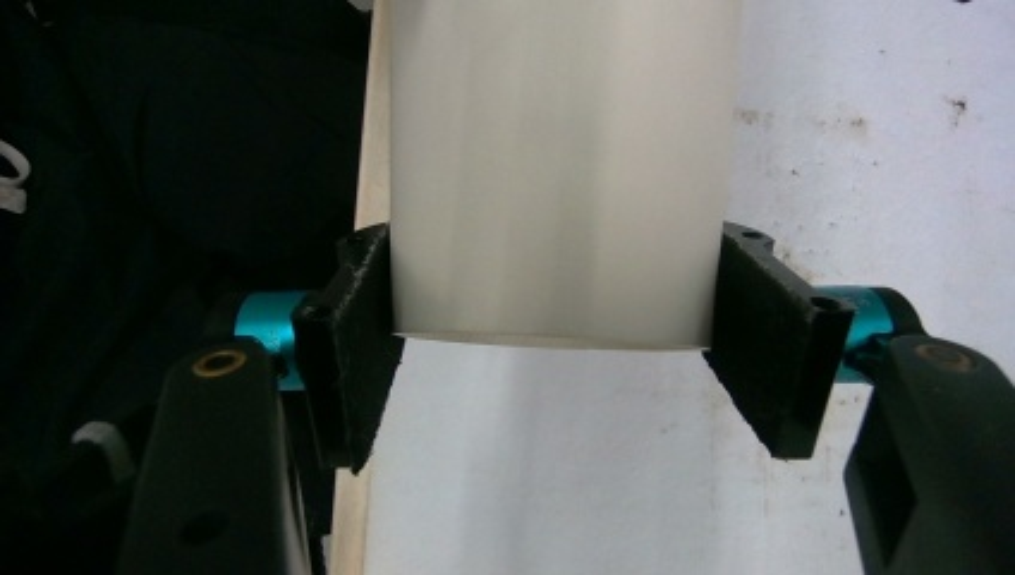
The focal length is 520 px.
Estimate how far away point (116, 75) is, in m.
0.34
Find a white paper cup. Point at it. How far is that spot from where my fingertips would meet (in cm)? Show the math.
Where the fingertips would meet: pixel (548, 317), depth ≈ 11.2 cm
White paper cup: pixel (561, 97), depth ≈ 6.5 cm
Forward = object depth − fingertip depth = 6.5 − 11.2 = -4.7 cm
Right of the fingertips ≈ -0.2 cm
Down from the fingertips ≈ -3.0 cm
Distance = √(forward² + right² + down²) = √((-4.7)² + (-0.2)² + (-3.0)²) = 5.6 cm
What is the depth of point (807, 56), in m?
0.24
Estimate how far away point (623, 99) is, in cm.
6.5
